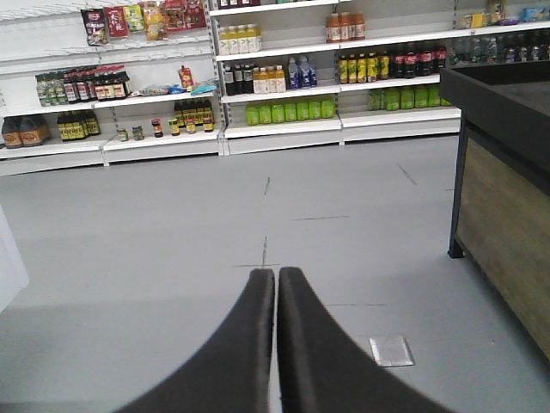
For this image, is the spot at pixel <171, 138> less than 7 meters away from the camera? Reply YES or NO.
YES
Compared with the spot at pixel <521, 382>, is the spot at pixel <267, 237> closer to the camera? Reply YES or NO.
NO
How far is the spot at pixel <431, 329> from where the picture was taken?
The depth of the spot at pixel <431, 329> is 1.43 meters.
How far is the spot at pixel <51, 141> from where the picture was taken?
The spot at pixel <51, 141> has a depth from the camera of 3.51 meters.
Which is farther out, the spot at pixel <357, 305> or the spot at pixel <438, 242>?
Between the spot at pixel <438, 242> and the spot at pixel <357, 305>, the one that lies farther from the camera is the spot at pixel <438, 242>.
How far is it from the spot at pixel <171, 138> over to the spot at pixel <357, 305>?
Between the spot at pixel <171, 138> and the spot at pixel <357, 305>, the distance is 2.17 meters.
